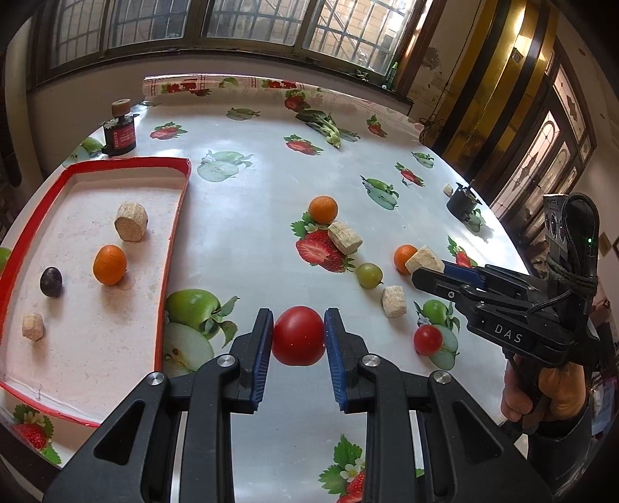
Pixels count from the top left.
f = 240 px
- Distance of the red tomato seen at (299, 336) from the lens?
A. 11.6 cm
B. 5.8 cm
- A
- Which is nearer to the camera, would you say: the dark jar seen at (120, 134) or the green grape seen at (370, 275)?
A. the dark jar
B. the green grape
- B
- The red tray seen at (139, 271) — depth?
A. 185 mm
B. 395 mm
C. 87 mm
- A
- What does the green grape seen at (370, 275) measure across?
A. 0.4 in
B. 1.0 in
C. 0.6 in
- B
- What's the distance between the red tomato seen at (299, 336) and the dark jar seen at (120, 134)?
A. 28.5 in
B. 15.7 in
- B
